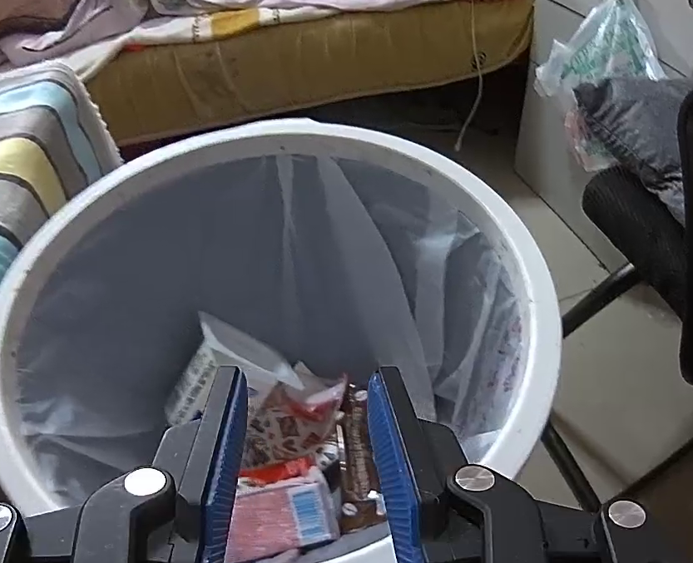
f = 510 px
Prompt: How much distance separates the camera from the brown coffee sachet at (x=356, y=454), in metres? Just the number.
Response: 0.275

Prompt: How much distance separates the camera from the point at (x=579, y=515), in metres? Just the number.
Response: 0.074

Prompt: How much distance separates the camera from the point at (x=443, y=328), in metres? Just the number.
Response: 0.281

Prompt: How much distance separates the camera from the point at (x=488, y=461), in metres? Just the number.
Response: 0.145

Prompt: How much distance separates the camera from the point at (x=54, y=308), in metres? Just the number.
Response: 0.219

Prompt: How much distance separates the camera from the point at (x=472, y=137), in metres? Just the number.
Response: 1.093

